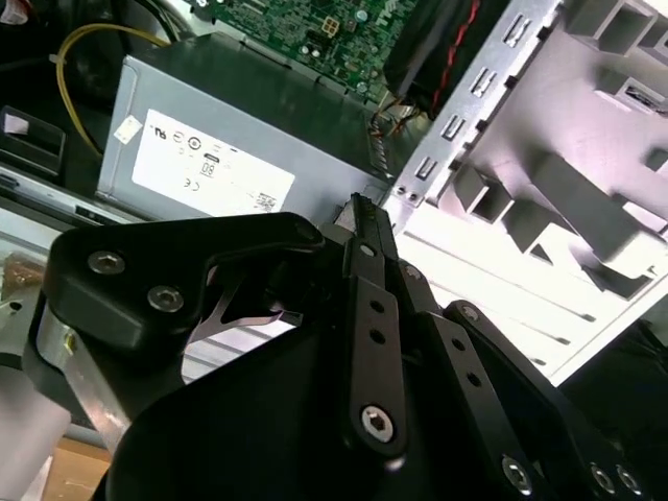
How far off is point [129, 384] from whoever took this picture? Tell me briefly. 7.1 centimeters from the camera.
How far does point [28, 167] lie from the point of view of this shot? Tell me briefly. Close to 21.6 centimeters.
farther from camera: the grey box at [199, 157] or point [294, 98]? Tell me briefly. I'd go with point [294, 98].
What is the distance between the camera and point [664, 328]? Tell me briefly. The depth is 128.7 centimeters.
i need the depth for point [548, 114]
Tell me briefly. Depth: 33.8 centimeters.
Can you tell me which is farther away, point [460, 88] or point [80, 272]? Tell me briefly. Point [460, 88].
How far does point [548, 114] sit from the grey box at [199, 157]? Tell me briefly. About 28.4 centimeters apart.
